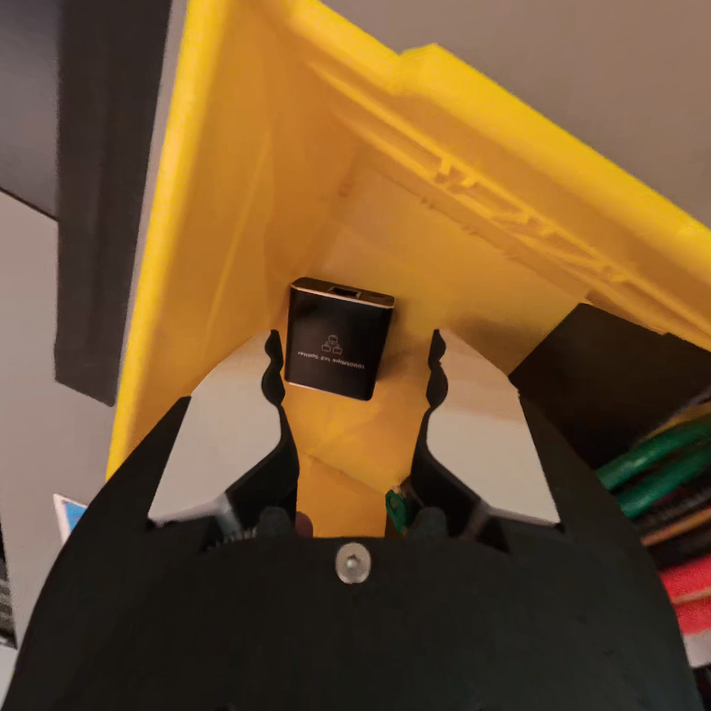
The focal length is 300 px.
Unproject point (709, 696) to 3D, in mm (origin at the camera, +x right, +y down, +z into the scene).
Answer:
(404, 389, 340)

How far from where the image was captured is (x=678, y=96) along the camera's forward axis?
114mm

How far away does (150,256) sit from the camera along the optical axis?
0.064m

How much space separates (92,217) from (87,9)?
0.088 meters

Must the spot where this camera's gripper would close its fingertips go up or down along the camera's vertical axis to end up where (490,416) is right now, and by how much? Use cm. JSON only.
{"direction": "down", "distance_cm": 2.7}

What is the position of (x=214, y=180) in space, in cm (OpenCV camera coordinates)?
(-3.0, -3.8, 6.5)

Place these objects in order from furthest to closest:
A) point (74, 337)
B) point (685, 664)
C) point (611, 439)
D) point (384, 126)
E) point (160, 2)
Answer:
point (74, 337), point (160, 2), point (611, 439), point (384, 126), point (685, 664)

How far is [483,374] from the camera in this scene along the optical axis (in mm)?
96

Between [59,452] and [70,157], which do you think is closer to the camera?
[70,157]

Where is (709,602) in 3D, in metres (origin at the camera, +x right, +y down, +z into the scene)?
(0.090, 0.063, 0.076)

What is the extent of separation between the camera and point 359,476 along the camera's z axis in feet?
0.746

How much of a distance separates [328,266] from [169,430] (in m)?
0.111

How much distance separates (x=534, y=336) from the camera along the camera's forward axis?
159mm

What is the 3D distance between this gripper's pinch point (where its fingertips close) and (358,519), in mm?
144

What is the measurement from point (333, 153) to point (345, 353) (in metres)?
0.088

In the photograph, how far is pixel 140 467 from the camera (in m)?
0.068

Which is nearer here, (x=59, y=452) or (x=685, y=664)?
(x=685, y=664)

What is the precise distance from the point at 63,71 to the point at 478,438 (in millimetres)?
236

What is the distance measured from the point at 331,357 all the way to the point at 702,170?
177mm

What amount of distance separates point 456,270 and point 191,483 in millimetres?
141

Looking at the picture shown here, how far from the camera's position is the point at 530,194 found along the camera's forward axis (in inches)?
2.51

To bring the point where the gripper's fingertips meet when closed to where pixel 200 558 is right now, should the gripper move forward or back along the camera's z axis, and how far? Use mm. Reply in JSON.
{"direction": "back", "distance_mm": 93}

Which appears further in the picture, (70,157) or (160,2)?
(70,157)

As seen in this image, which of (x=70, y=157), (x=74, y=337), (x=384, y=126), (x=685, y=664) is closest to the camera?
(x=685, y=664)

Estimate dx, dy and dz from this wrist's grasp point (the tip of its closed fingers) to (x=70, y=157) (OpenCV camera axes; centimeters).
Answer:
(-15.0, -9.3, 1.4)

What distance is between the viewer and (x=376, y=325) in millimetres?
148

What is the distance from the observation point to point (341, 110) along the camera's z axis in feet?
0.280
